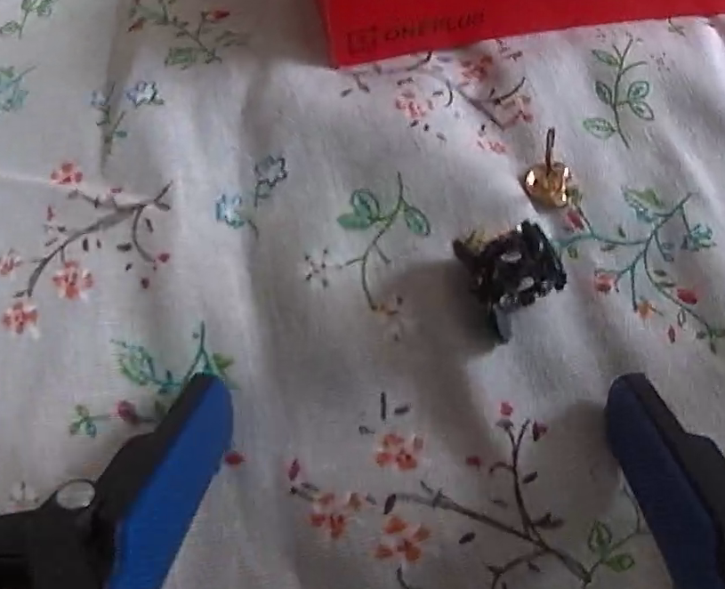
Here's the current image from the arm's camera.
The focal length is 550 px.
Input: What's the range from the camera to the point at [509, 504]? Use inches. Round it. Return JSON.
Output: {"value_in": 4}
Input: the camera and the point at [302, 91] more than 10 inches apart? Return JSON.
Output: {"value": false}
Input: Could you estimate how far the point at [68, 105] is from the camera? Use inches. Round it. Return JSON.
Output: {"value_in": 6}
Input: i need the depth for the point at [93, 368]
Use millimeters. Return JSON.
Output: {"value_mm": 119}
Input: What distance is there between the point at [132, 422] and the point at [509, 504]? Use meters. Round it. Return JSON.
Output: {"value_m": 0.08}
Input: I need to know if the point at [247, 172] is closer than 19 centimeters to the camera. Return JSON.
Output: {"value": true}
